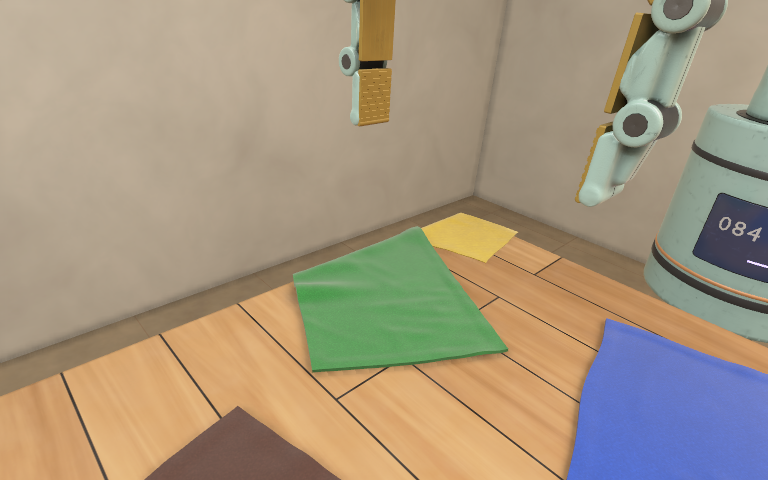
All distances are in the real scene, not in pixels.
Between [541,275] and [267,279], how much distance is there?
1.50m

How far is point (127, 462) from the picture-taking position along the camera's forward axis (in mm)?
393

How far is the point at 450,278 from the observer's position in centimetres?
68.3

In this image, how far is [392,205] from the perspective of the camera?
253.2 centimetres

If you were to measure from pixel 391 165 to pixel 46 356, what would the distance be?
1665mm

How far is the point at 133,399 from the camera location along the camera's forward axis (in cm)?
45.2

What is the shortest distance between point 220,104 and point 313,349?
137.2 cm

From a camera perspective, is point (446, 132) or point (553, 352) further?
point (446, 132)

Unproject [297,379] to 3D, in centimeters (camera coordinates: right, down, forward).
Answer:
(-9.4, 15.2, 49.1)

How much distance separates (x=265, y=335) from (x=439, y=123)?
2.18 m

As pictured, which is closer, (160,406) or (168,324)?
(160,406)

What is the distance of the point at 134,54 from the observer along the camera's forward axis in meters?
1.39

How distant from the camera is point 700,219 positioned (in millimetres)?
771

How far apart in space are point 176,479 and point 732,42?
7.995 ft

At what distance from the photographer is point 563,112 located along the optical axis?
247.2 centimetres

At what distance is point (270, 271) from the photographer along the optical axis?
206.3 cm

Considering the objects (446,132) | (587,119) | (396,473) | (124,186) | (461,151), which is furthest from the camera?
(461,151)

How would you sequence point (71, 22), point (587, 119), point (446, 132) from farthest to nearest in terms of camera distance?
point (446, 132)
point (587, 119)
point (71, 22)

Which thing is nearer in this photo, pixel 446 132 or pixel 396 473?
pixel 396 473

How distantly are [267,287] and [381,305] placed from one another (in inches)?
56.44

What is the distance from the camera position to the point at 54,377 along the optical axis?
1.541ft

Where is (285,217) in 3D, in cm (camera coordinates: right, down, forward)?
(-44.6, -10.2, 204.4)

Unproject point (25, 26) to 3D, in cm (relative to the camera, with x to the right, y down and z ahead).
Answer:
(-95.2, -56.7, 119.8)
